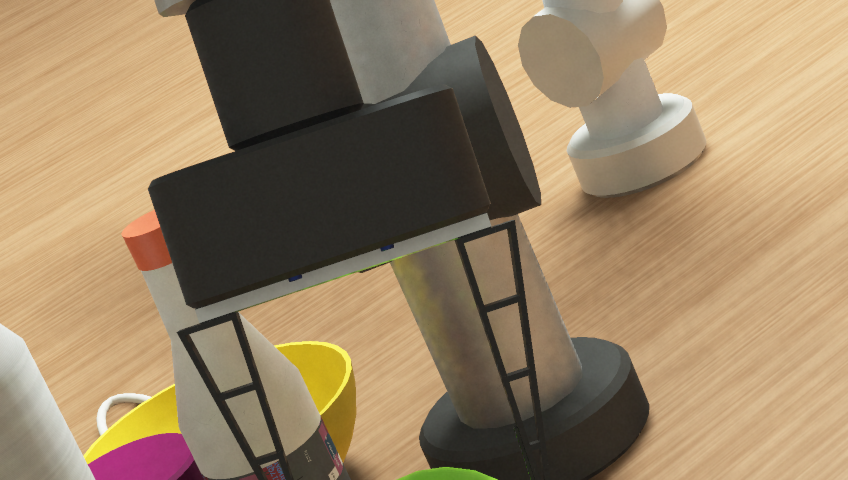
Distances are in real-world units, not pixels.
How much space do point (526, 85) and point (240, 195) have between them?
1017 millimetres

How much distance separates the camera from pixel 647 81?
4.845 ft

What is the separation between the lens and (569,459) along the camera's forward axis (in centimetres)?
112.4

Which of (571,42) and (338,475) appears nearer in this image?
(338,475)

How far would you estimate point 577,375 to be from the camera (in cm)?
115.6

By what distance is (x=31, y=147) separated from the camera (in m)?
2.280

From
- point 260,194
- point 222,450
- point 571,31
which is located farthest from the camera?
point 571,31

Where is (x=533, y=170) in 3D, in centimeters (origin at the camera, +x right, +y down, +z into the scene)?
(5.5, -3.5, 114.9)

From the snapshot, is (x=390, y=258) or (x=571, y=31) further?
(x=571, y=31)

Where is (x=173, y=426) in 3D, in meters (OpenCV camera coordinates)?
(-0.143, 0.107, 1.304)

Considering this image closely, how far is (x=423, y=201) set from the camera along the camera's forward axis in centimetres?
79.2

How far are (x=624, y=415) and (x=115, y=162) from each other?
1036 millimetres

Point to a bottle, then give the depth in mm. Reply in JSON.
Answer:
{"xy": [228, 373], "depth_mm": 1000}

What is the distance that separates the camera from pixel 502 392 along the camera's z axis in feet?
3.729

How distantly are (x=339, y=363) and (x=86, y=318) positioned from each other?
489 mm

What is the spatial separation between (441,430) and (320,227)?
39.5cm

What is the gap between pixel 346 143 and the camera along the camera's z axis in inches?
31.13

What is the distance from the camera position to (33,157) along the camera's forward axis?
2.237m
